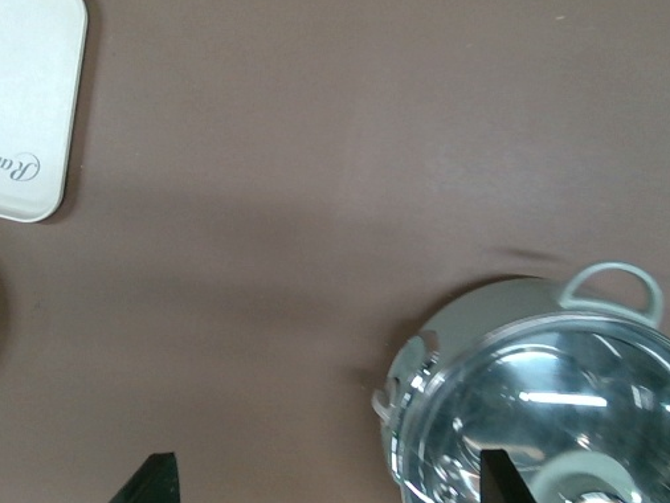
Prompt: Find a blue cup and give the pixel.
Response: I don't see a blue cup.

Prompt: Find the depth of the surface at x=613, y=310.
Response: ~34.9 centimeters.

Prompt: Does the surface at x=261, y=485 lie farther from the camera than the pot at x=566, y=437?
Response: Yes.

